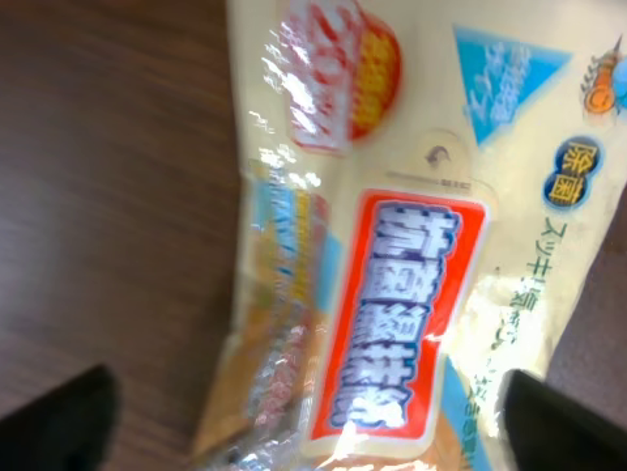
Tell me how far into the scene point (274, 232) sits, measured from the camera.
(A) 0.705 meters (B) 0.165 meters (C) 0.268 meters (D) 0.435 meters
(B)

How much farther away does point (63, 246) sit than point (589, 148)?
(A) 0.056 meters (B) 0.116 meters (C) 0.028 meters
(C)

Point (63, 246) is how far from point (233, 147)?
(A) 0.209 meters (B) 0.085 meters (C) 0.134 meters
(B)

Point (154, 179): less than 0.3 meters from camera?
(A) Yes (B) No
(A)

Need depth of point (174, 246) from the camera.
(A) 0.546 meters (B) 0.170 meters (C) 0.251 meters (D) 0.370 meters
(B)

